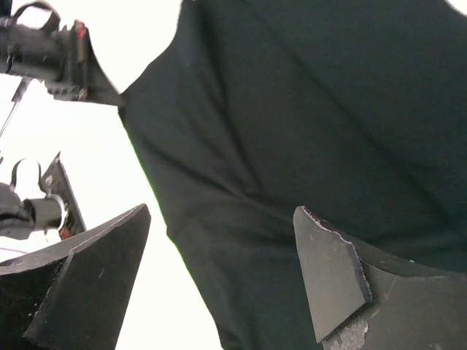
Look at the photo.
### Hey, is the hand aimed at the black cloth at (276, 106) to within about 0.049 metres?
no

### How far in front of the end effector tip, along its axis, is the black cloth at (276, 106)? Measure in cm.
17.8

